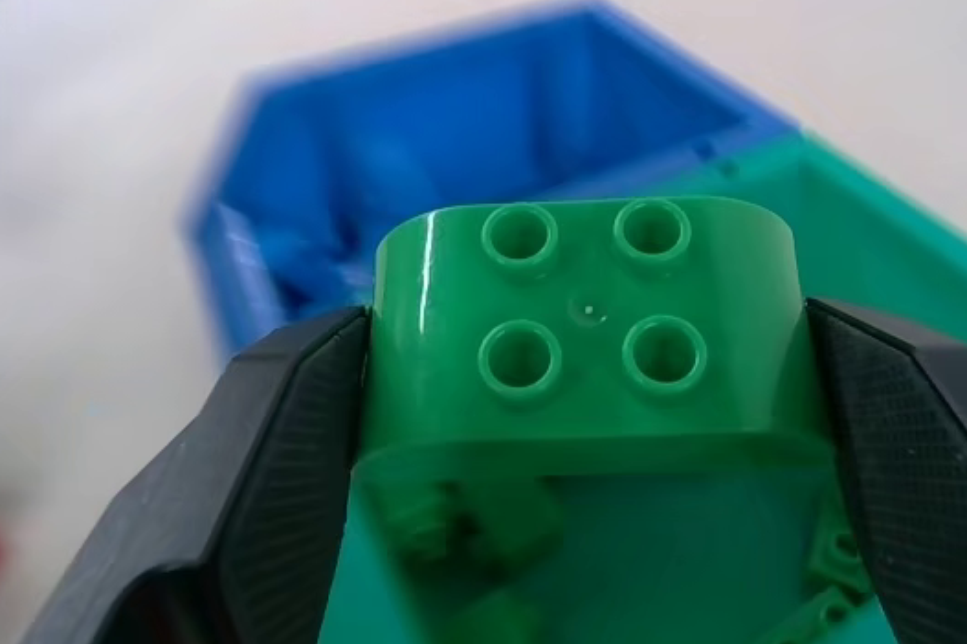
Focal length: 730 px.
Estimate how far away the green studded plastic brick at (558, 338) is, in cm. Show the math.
Physical size ≈ 5.5 cm
Opposite edges: (373, 346), (806, 329)
Apparent size = sqrt((806 - 373)^2 + (346 - 329)^2) = 433 px
Distance from the camera = focal length * physical size / apparent size = 730 * 5.5 / 433 = 9.3 cm
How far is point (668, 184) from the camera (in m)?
0.195
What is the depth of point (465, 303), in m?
0.088
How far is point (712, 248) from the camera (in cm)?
9.0
